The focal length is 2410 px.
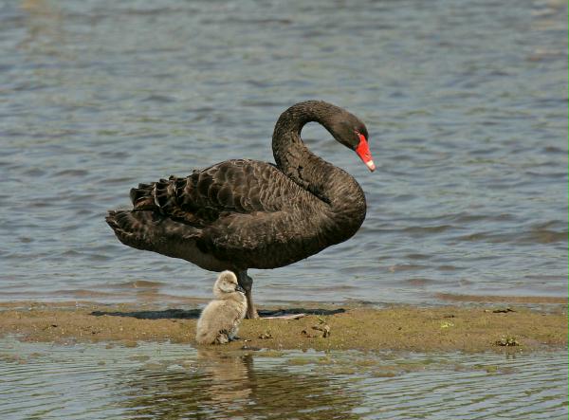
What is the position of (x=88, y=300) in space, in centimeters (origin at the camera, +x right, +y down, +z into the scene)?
(-149, 69, 1841)

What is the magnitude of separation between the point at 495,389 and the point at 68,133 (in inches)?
741

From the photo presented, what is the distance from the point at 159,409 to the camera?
12.3 metres

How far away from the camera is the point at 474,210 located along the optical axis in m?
23.0

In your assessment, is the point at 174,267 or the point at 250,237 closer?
the point at 250,237

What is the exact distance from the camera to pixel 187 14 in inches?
1895

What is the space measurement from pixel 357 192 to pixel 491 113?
15.0 meters

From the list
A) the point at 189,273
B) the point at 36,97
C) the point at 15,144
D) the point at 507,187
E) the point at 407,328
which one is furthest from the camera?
the point at 36,97

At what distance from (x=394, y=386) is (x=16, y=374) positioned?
2.25 meters

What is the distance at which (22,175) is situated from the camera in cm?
2691

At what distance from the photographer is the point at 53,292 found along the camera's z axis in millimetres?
18906

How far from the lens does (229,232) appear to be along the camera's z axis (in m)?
16.4

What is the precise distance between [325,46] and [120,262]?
20323 mm

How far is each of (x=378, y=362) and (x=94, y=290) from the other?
547 centimetres

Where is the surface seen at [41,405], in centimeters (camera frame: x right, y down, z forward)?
(-126, 101, 1247)

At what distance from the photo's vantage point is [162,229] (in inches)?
671

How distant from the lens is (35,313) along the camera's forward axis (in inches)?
670

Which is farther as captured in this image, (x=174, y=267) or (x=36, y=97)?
(x=36, y=97)

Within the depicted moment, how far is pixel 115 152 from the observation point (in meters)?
28.9

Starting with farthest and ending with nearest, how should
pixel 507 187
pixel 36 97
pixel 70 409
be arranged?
pixel 36 97 > pixel 507 187 > pixel 70 409

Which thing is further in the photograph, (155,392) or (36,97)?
(36,97)

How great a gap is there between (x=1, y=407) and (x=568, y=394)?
2.94m

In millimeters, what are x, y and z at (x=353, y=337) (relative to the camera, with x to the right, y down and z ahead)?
(433, 801, 15203)
